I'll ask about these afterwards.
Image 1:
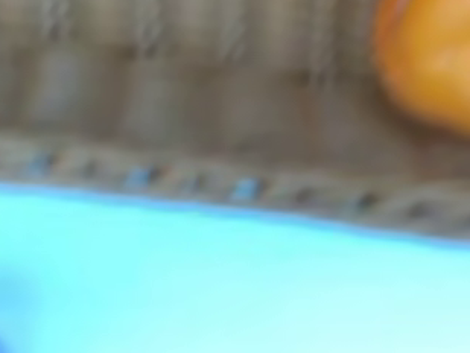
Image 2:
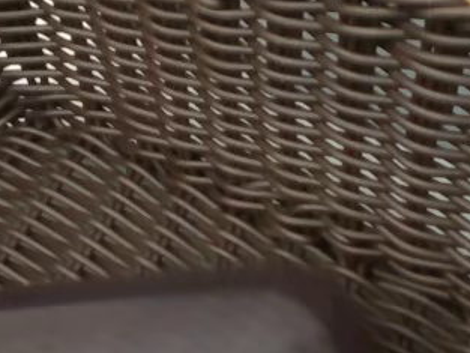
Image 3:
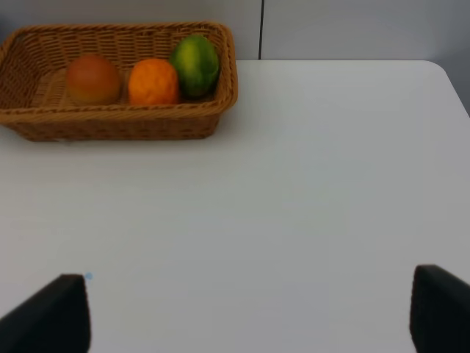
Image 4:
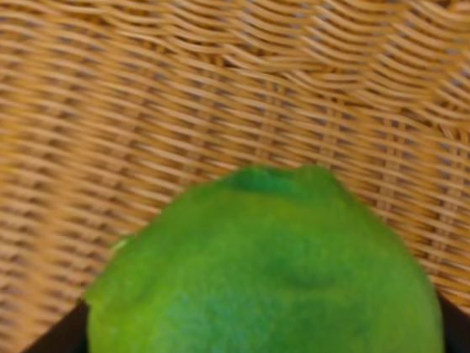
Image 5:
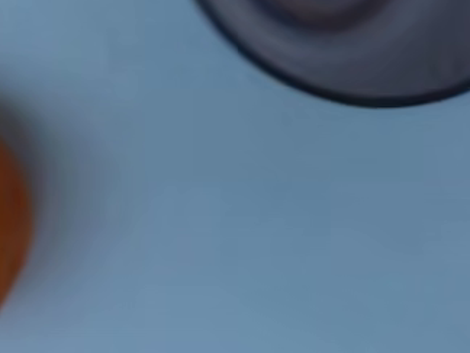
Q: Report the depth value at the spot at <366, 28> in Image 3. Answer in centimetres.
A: 61.9
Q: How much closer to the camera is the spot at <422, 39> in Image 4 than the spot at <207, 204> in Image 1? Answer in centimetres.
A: 4.1
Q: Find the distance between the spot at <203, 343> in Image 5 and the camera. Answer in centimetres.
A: 26.1
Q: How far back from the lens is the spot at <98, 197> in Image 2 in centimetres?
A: 31.0
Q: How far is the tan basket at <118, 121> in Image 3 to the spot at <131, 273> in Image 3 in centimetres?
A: 17.2
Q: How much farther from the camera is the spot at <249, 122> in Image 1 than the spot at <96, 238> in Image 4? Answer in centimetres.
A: 4.0
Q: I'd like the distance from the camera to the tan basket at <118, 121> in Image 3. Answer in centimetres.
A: 49.3
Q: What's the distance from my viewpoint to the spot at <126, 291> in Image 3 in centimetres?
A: 40.7
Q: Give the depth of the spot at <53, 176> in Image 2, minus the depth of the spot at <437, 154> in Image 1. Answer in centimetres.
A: 10.0
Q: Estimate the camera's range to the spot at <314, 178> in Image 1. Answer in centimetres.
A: 20.1
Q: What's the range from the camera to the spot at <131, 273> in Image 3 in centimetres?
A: 41.9
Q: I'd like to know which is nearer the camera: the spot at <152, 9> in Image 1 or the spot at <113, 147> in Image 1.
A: spot at <113, 147> in Image 1
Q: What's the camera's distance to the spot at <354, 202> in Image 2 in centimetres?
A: 27.0
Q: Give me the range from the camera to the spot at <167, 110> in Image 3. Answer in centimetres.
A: 47.7
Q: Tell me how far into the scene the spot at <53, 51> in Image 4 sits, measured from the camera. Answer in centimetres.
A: 18.3
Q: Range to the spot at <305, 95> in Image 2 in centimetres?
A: 25.1
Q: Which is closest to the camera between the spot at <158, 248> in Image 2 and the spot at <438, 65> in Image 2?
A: spot at <438, 65> in Image 2
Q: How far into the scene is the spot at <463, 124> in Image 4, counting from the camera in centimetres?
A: 18.7
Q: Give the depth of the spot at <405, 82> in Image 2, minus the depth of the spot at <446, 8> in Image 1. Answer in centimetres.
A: 3.1
